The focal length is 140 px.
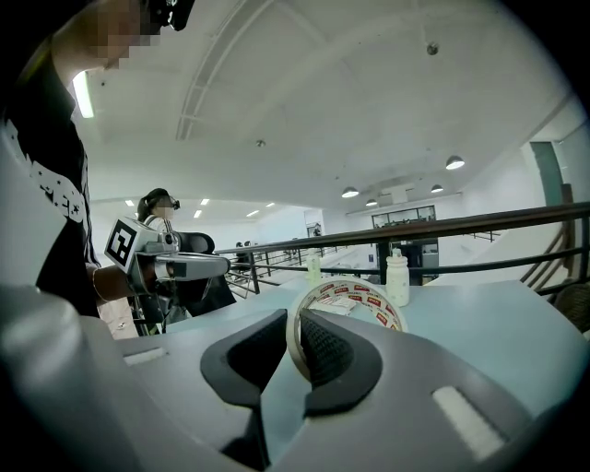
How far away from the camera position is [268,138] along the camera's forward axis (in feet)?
8.723

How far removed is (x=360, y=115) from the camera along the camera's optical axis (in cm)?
222.3

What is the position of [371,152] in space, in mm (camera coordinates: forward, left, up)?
(3318, -2220, 2458)

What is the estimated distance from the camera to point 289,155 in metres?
3.253

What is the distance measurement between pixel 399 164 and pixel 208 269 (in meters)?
5.747

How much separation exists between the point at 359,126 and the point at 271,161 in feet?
7.550

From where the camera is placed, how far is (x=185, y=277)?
0.156m

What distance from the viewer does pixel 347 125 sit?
2.506 m

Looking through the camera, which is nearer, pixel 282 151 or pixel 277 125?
pixel 277 125

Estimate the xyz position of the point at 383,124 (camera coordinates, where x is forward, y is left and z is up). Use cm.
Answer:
(238.6, -206.6, 264.8)

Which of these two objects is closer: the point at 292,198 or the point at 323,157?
the point at 323,157

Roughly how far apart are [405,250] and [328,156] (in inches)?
202.83

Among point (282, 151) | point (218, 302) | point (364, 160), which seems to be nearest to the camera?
point (218, 302)

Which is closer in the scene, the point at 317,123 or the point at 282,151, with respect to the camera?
the point at 317,123

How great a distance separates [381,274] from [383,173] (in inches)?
204.26

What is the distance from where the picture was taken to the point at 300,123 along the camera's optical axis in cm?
241.1

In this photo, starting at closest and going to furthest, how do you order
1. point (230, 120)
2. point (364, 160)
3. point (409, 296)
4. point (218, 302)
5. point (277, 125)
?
point (409, 296), point (218, 302), point (230, 120), point (277, 125), point (364, 160)

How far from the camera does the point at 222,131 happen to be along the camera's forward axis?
2175 millimetres

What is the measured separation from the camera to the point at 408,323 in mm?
300

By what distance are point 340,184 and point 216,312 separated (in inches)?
212.78

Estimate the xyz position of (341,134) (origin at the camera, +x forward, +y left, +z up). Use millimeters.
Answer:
(2735, -1109, 2450)

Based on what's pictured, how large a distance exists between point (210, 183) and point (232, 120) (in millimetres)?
1673

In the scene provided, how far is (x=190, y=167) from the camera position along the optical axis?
2.560 metres
